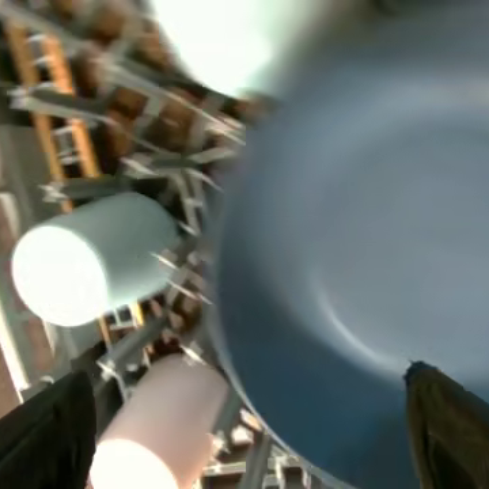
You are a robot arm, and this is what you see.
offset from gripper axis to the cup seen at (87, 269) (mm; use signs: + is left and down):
+81, +36
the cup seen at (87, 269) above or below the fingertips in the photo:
above
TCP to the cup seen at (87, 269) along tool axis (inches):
5.1
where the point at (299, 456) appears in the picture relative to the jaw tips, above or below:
below
